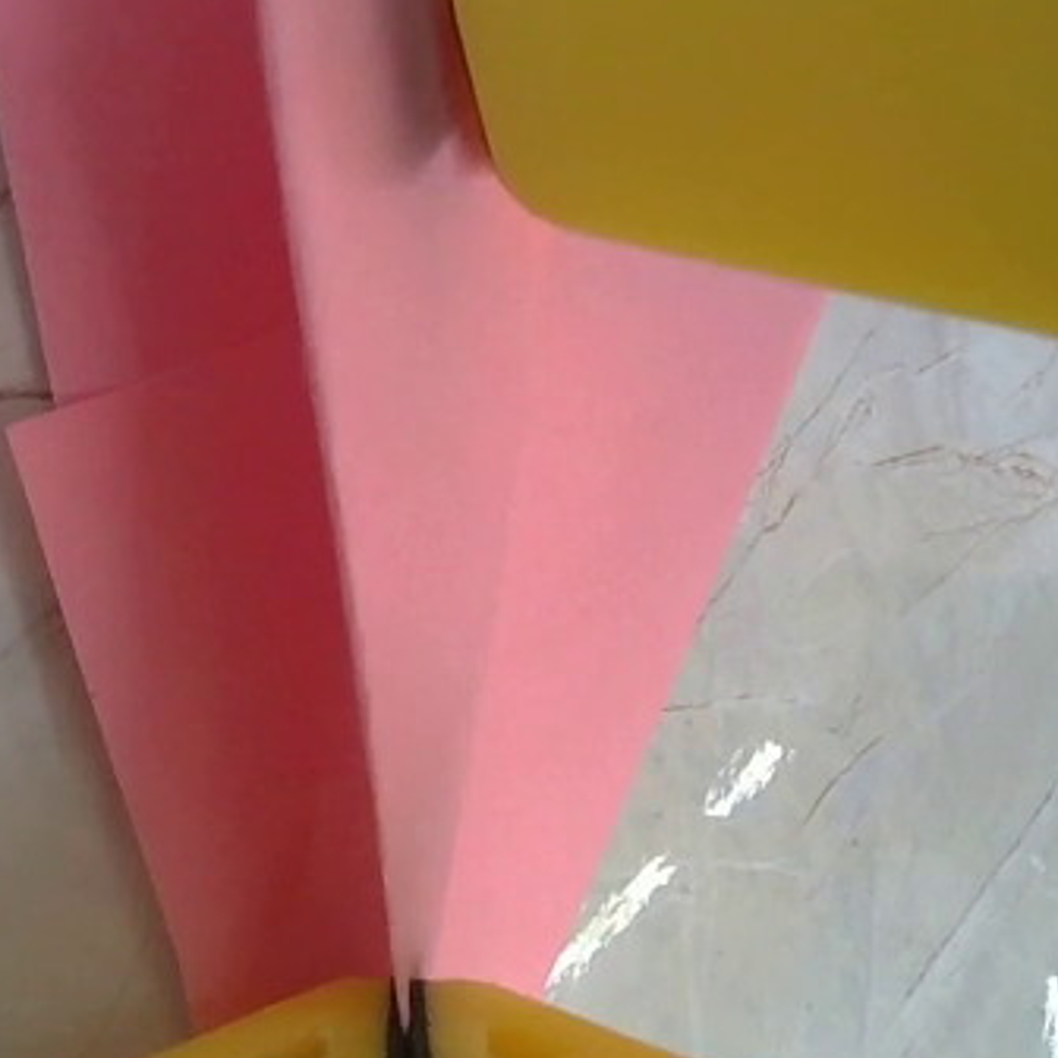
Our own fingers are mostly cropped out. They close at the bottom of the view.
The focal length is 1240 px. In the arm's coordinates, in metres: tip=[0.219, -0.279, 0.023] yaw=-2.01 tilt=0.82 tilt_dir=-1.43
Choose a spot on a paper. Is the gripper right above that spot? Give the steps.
Paper: at (392, 477)
Where the gripper would land: (339, 1013)
Gap right in the image ~ 0.000 m
Gap up in the image ~ 0.043 m
Image right, in the arm's axes = (cos(yaw), sin(yaw)) = (cos(-2.01), sin(-2.01)) = (-0.425, -0.905)
Image up, in the arm's axes = (-sin(yaw), cos(yaw)) = (0.905, -0.425)
Move = gap right * image right + gap up * image up = 0.000 * (-0.425, -0.905) + 0.043 * (0.905, -0.425) = (0.039, -0.018) m
Target = tip + move = (0.219, -0.279) + (0.039, -0.018) = (0.258, -0.297) m
Length of the move = sqrt(0.039**2 + (-0.018)**2) = 0.043 m
Lined up (within 0.02 m)? 0.043 >= 0.02, so no
